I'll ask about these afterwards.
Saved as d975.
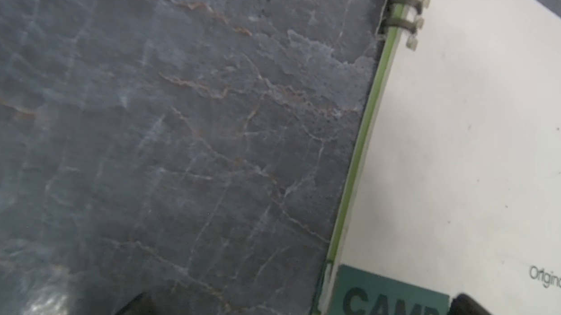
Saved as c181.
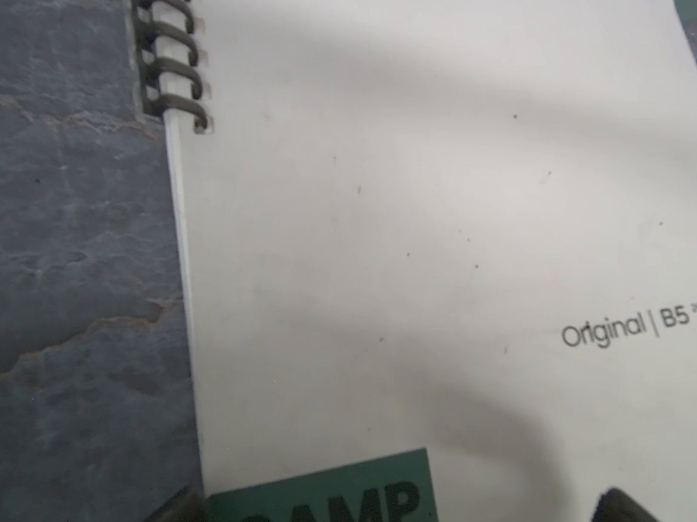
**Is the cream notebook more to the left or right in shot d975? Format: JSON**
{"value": "right"}

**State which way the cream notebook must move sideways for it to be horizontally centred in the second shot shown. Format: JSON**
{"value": "left"}

